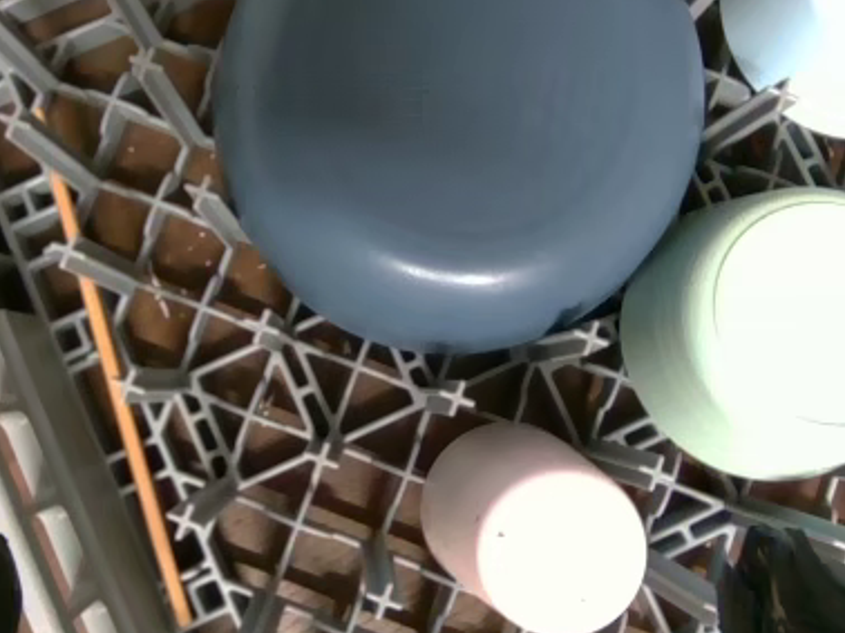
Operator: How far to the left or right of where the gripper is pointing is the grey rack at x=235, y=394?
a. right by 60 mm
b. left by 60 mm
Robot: b
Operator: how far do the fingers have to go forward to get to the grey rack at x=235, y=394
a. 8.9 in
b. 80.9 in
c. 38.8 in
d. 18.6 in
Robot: a
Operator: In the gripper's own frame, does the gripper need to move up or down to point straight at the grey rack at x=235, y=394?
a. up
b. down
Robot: b
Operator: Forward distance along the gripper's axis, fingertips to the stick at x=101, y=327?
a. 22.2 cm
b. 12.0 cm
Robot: a
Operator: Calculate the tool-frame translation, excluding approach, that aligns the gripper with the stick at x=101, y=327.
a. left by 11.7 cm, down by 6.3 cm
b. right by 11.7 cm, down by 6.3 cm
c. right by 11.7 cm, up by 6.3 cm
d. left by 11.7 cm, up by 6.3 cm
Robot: a
